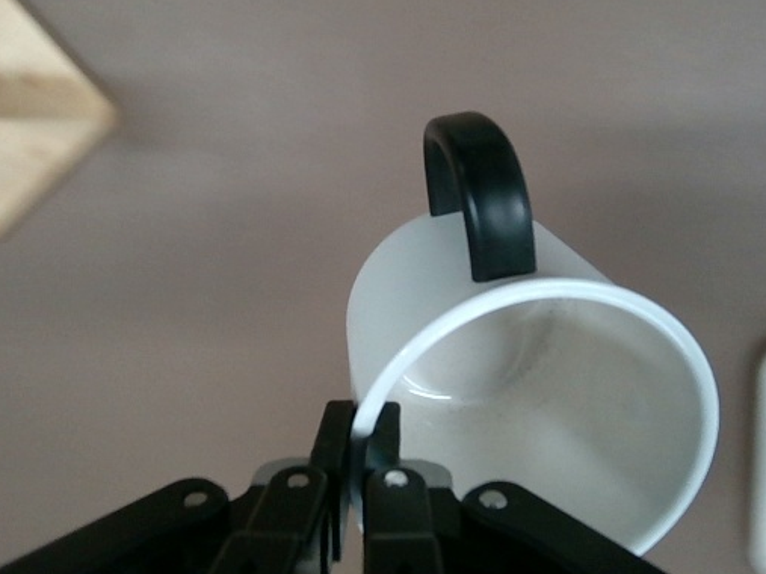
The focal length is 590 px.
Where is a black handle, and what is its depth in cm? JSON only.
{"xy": [475, 175], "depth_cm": 13.5}
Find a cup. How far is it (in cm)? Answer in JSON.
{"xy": [535, 375], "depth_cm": 22.5}
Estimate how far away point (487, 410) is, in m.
0.229
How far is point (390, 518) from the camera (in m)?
0.106
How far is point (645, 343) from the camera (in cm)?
16.6
